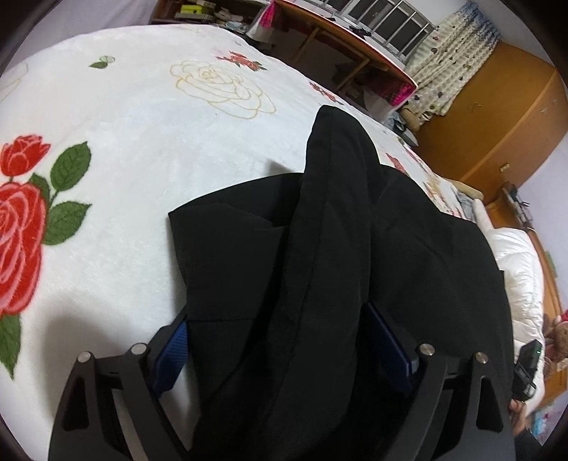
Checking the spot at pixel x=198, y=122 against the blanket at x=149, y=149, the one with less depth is the blanket at x=149, y=149.
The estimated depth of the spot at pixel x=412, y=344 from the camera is 0.067 m.
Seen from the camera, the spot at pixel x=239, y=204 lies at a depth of 0.126 m.
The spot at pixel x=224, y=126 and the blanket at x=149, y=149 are 0.093 m apart.
